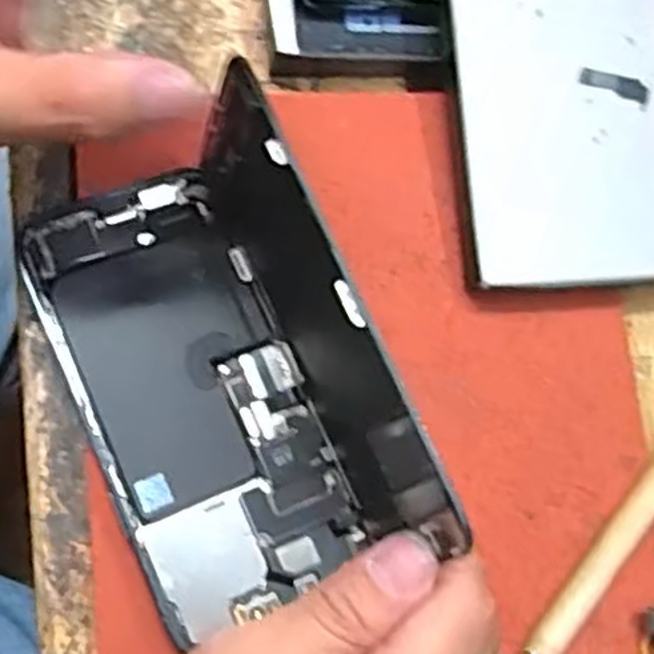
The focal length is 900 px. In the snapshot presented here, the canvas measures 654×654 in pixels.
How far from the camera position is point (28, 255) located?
1.016 ft

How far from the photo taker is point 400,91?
36.7 cm

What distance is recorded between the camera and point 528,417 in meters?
0.339

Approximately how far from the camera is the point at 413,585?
249 mm

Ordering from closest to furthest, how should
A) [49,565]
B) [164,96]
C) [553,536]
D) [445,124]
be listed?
[164,96], [49,565], [553,536], [445,124]

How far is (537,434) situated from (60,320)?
177mm

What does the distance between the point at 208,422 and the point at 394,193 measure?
11.5cm

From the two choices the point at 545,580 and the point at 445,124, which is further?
the point at 445,124

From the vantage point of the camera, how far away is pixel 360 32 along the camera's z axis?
0.371m

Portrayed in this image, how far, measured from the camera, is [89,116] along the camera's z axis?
9.19 inches

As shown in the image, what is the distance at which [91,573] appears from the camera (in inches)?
11.62

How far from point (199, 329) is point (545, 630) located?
0.156 meters

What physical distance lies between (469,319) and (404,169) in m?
0.063

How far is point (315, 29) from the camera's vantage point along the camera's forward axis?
14.54 inches

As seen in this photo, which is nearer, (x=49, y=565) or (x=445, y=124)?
(x=49, y=565)

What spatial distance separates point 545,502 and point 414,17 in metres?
0.194

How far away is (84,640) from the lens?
29.0 centimetres

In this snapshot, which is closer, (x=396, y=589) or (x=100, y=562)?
(x=396, y=589)

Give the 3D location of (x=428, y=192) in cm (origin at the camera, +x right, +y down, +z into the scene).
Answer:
(3.8, -5.1, 35.4)

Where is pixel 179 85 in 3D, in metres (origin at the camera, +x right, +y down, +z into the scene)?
(-0.039, -0.063, 0.239)

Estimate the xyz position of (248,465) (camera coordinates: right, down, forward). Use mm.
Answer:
(-27, 47, 306)

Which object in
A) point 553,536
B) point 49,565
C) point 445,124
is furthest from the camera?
point 445,124

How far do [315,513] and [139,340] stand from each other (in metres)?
0.084
